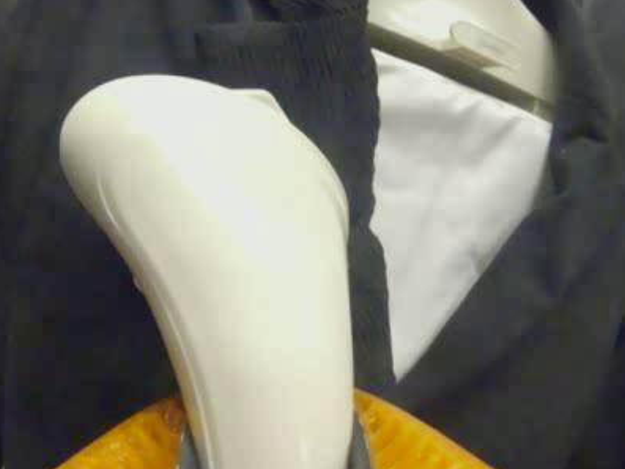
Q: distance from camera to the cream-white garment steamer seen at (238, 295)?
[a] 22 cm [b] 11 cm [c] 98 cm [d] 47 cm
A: b
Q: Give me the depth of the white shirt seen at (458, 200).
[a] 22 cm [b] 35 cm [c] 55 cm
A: a
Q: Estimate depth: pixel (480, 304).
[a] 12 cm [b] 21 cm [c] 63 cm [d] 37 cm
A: b
